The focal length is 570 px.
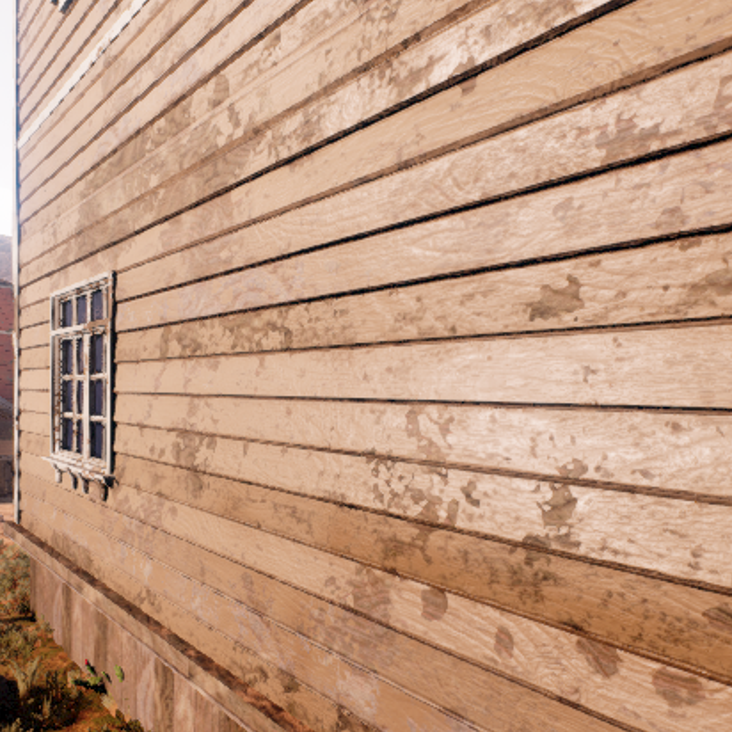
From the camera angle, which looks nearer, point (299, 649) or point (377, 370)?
point (377, 370)

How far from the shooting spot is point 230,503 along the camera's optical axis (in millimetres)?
2856

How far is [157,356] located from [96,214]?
1519 mm

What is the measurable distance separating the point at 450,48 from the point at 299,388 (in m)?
1.36

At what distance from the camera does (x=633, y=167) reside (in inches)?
64.7

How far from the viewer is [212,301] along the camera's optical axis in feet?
10.1

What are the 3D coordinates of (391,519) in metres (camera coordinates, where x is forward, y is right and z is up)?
(2.12, 0.09, -0.59)

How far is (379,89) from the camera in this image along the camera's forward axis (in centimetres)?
230

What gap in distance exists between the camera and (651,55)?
1.62 meters

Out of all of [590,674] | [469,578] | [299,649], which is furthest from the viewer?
[299,649]

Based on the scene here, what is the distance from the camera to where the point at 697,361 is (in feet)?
4.87

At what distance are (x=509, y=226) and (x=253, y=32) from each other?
1.85 meters

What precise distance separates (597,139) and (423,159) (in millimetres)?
615

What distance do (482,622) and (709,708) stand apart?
629mm

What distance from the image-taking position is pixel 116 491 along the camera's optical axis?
3.90m

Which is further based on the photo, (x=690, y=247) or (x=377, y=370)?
(x=377, y=370)

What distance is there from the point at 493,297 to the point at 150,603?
117 inches

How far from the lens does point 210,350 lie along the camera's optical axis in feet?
10.0

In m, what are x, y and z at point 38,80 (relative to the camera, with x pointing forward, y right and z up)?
(5.45, -3.13, 2.67)

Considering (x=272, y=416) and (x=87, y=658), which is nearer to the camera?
(x=272, y=416)

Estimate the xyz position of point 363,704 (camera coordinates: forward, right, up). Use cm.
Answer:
(213, -1, -135)

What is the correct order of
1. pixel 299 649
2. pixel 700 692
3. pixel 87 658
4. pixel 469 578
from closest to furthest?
1. pixel 700 692
2. pixel 469 578
3. pixel 299 649
4. pixel 87 658

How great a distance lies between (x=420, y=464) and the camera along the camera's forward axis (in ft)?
6.70
